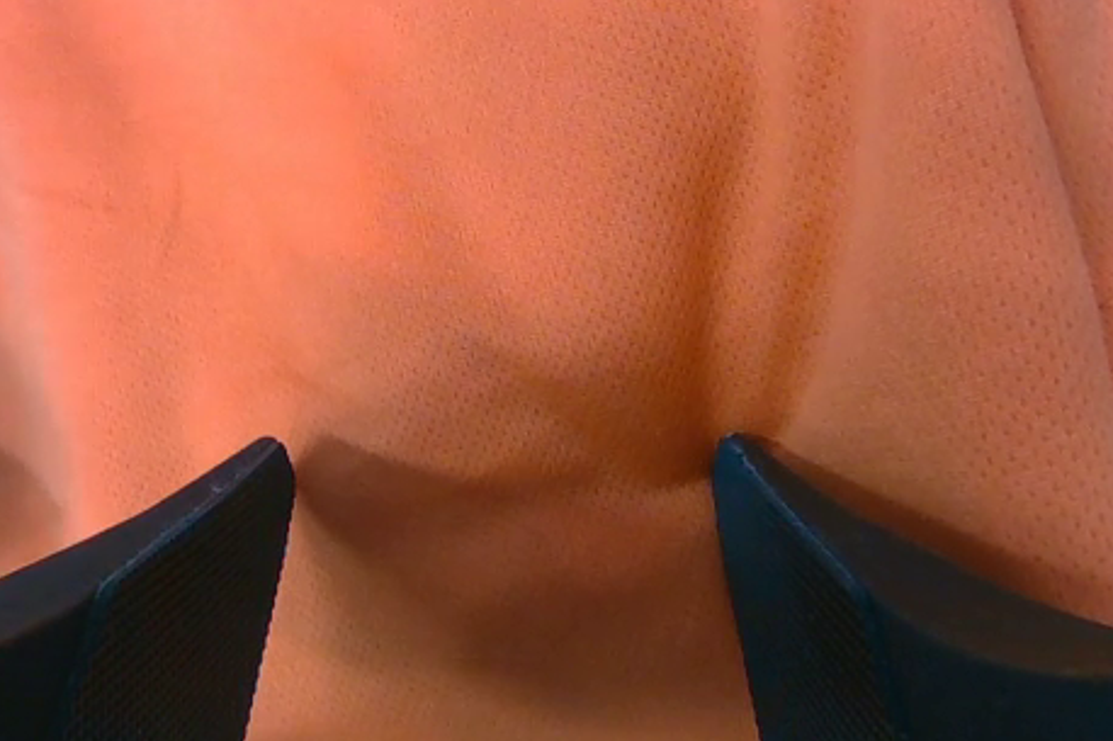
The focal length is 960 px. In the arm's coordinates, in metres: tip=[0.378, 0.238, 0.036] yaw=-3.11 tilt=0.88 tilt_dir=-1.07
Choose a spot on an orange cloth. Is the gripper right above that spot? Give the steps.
Orange cloth: pixel (499, 127)
Going straight down, the gripper lands at: (497, 459)
Offset right in the image ≈ 0.004 m
Offset up in the image ≈ 0.050 m
Image right, in the arm's axes = (cos(yaw), sin(yaw)) = (cos(-3.11), sin(-3.11)) = (-1.000, -0.032)
Image up, in the arm's axes = (-sin(yaw), cos(yaw)) = (0.032, -1.000)
Move = offset right × image right + offset up × image up = 0.004 × (-1.000, -0.032) + 0.050 × (0.032, -1.000) = (-0.002, -0.050) m
Goal = tip + move = (0.378, 0.238) + (-0.002, -0.050) = (0.376, 0.188) m
Distance to move = √((-0.002)² + (-0.050)²) = 0.050 m
Lined up (within 0.02 m)? 0.050 ≥ 0.02, so no
